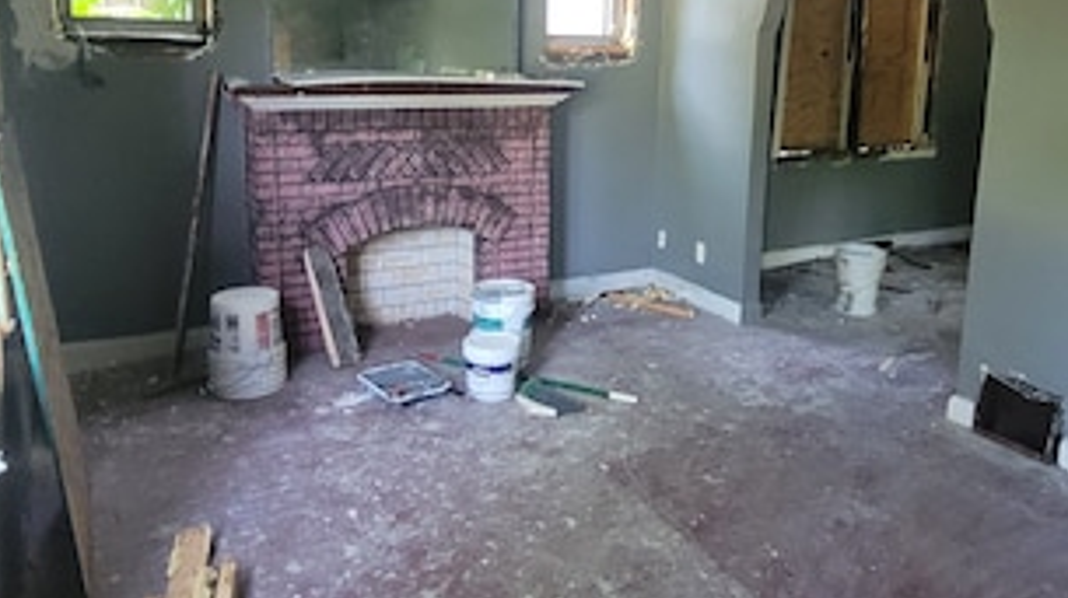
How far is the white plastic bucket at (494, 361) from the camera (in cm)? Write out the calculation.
Endpoints: (490, 330), (490, 403)
Physical span ≈ 29.1 cm
Apparent span = 403 − 330 = 73 px
Focal length ≈ 860 px
Depth = focal length × physical span ÷ apparent span = 860 × 29.1 ÷ 73 = 342.8 cm
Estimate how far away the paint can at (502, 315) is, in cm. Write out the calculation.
Endpoints: (520, 278), (520, 363)
Physical span ≈ 34.3 cm
Apparent span = 363 − 278 = 85 px
Depth = focal length × physical span ÷ apparent span = 860 × 34.3 ÷ 85 = 347.0 cm
